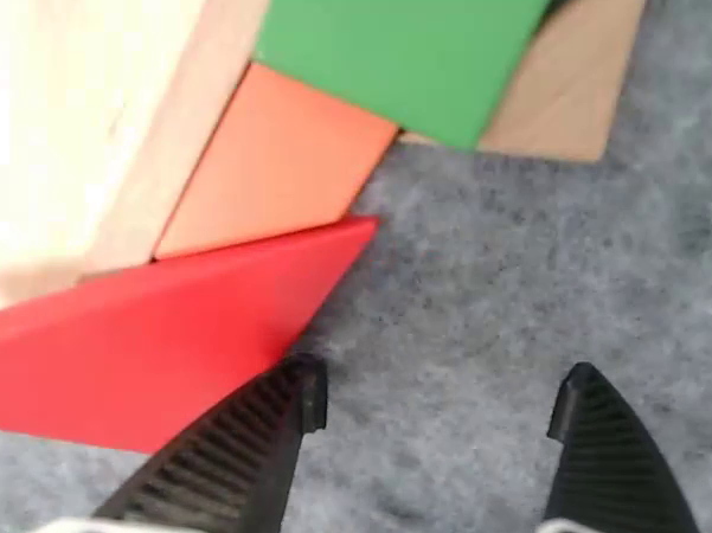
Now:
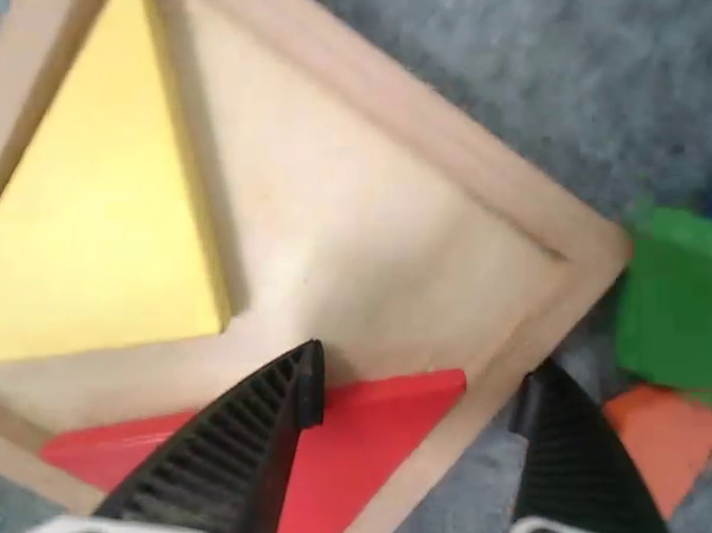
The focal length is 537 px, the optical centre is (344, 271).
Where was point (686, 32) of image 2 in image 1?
out of view
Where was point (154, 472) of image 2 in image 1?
on the gripper
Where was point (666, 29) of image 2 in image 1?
out of view
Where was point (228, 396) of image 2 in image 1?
on the gripper
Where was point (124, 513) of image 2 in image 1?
on the gripper
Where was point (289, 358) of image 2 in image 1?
on the gripper
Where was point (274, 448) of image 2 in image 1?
on the gripper
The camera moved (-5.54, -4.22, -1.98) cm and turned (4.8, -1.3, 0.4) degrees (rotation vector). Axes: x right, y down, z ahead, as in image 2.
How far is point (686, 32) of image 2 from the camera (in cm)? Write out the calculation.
In image 1: out of view, so can't triangulate
Depth ≈ 10.0 cm
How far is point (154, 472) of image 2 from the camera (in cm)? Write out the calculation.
In image 1: it moves with the camera, so can't triangulate
Depth ≈ 8.6 cm
